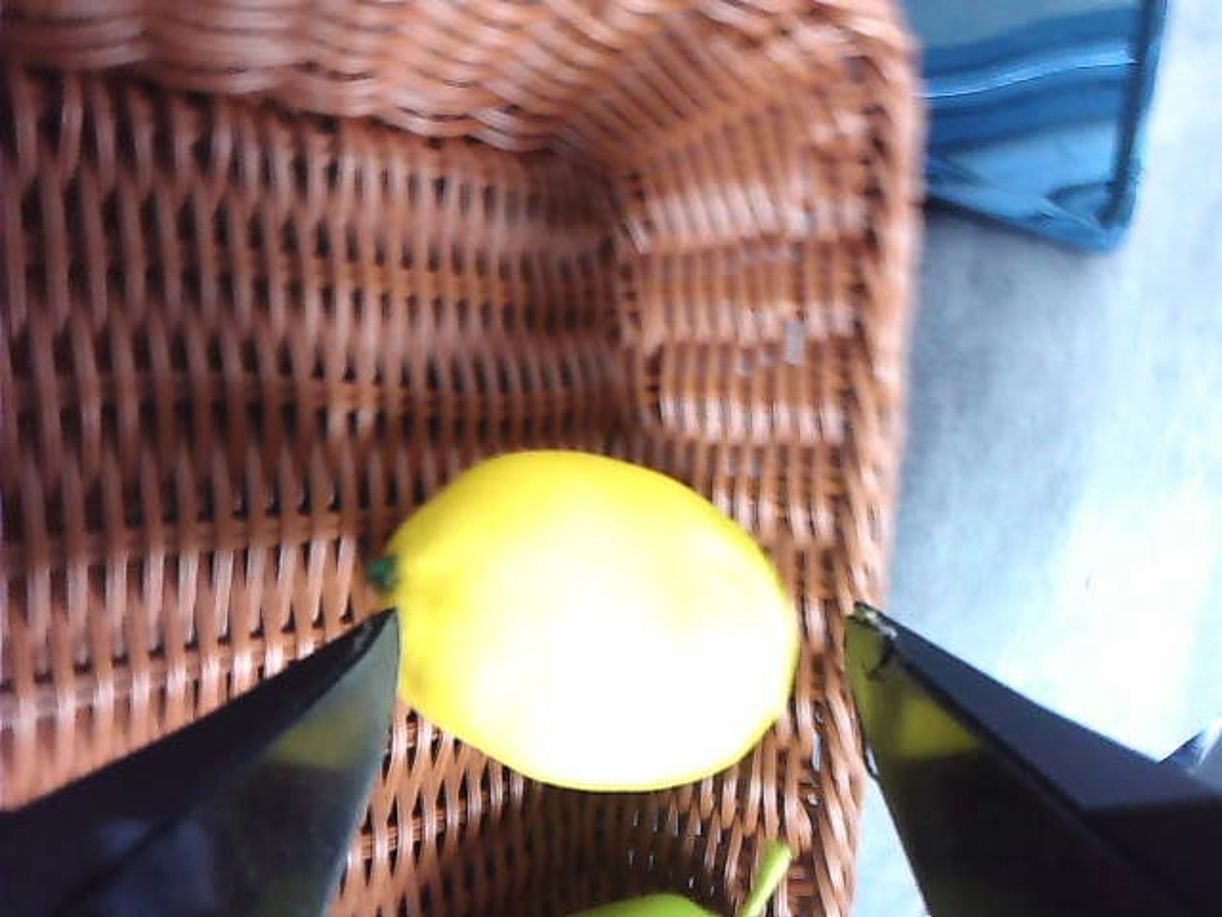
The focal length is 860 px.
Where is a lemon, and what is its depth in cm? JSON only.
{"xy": [590, 623], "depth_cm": 13.4}
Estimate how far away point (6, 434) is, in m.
0.13
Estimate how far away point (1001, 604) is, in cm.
35.4
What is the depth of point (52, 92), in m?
0.13
